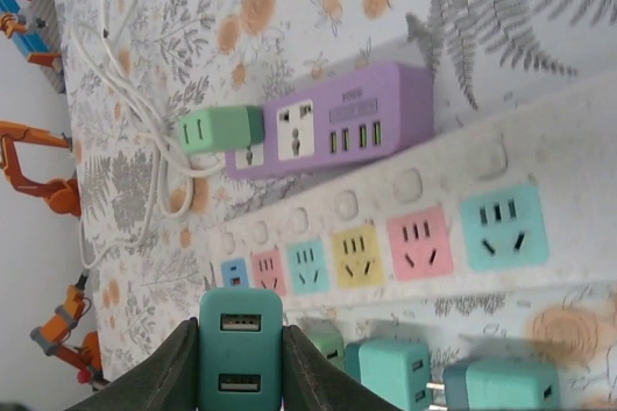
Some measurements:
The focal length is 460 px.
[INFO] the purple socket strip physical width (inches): 2.0
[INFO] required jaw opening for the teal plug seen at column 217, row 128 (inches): 1.1
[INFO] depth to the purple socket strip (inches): 9.7
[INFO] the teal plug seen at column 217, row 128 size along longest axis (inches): 2.3
